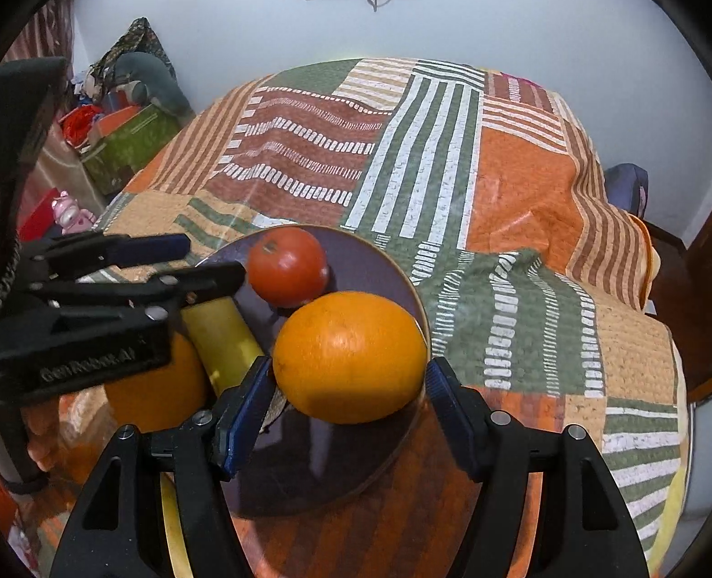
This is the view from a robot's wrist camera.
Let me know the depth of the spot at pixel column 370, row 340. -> I'd estimate 0.098 m.
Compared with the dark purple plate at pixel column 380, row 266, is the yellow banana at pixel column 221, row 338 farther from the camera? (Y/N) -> N
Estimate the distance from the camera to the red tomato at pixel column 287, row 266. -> The red tomato at pixel column 287, row 266 sits about 0.149 m away.
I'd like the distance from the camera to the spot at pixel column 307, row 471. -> Somewhere near 0.115 m.
